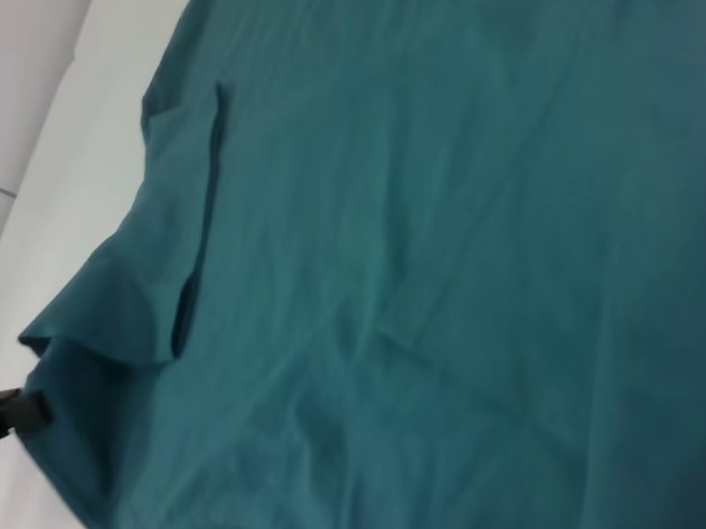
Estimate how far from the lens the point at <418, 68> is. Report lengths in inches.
14.6 in
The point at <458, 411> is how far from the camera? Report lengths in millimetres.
286 mm
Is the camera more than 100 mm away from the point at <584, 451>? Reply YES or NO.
YES
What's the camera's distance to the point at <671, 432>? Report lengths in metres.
0.225 m
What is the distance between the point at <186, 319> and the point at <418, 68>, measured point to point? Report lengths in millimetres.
201 mm
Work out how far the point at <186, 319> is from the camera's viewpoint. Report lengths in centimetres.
46.5 cm
